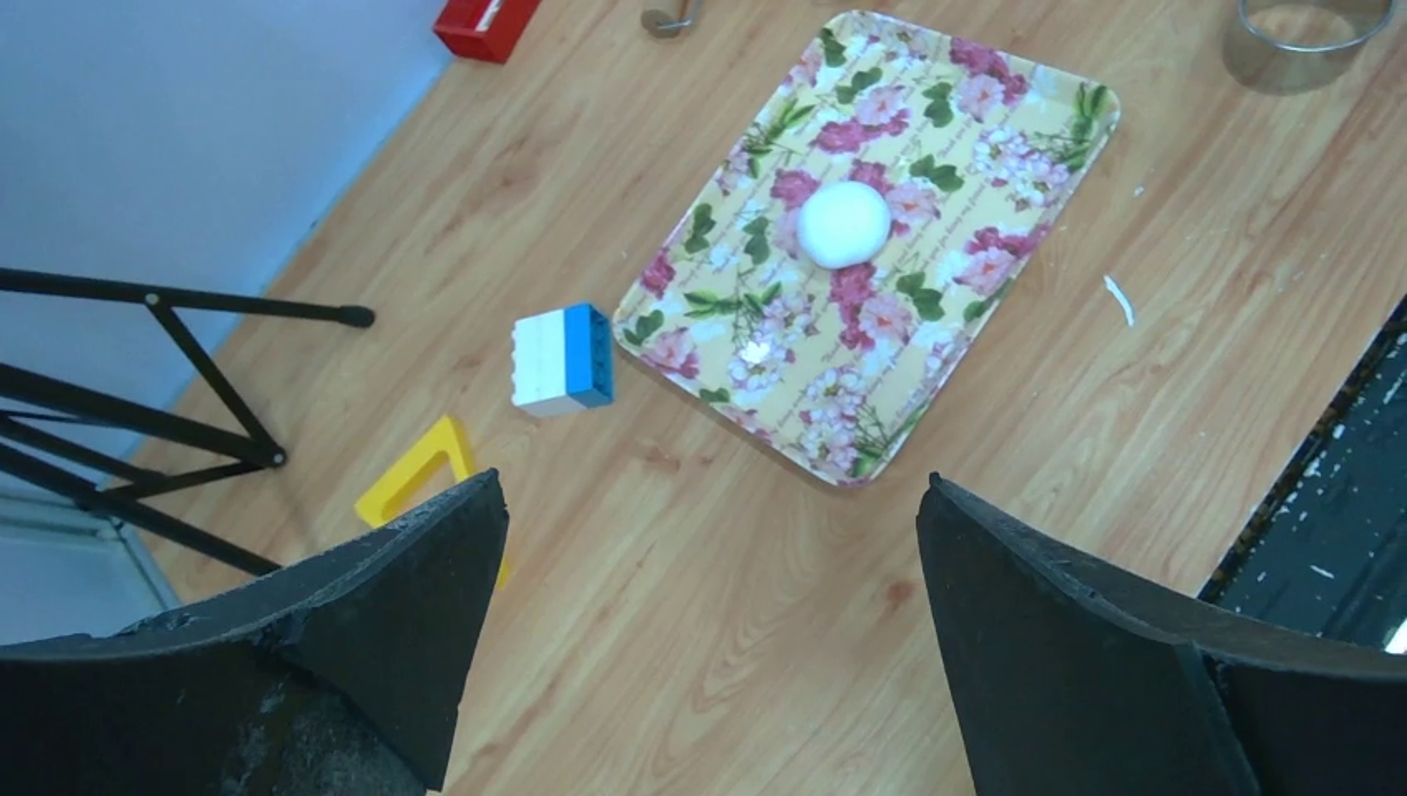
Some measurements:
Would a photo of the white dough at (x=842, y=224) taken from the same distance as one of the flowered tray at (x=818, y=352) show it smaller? Yes
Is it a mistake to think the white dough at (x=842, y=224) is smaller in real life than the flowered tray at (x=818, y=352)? No
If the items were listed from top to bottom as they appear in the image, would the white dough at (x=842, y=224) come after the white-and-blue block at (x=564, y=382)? No
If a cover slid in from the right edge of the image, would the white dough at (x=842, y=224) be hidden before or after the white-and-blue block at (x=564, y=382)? Before
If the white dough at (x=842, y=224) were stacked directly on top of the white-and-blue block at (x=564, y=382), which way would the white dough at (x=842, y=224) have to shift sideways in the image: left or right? Left
